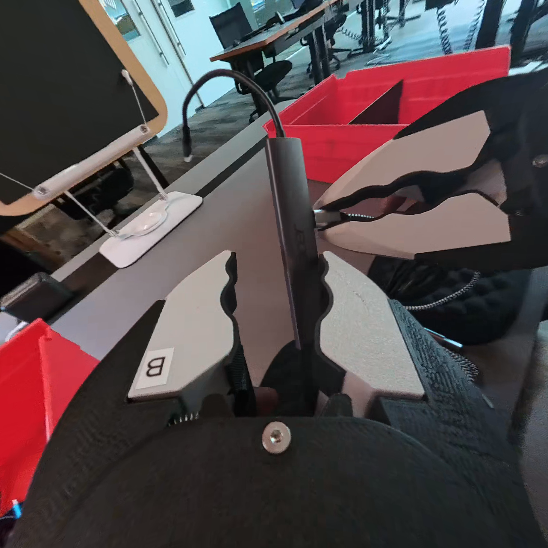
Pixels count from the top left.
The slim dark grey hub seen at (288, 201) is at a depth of 133mm.
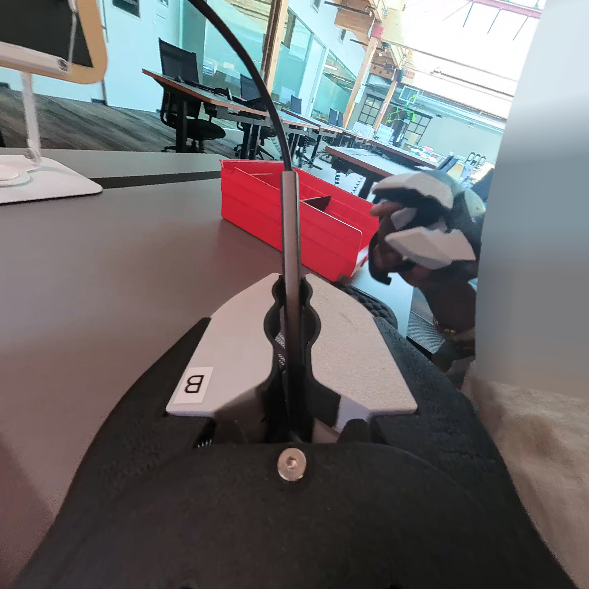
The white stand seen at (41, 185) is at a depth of 377mm.
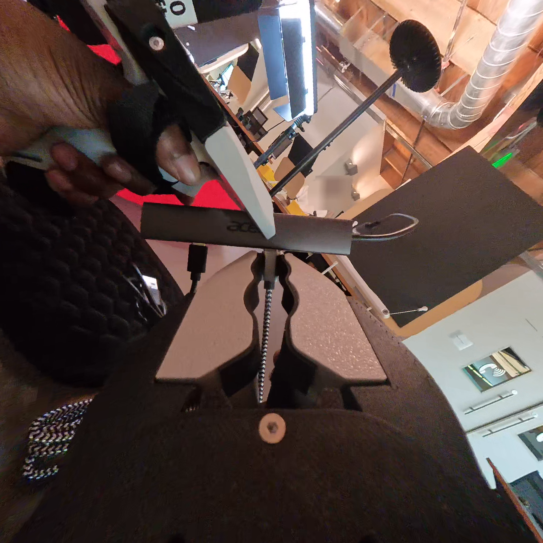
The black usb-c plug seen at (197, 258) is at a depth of 150mm.
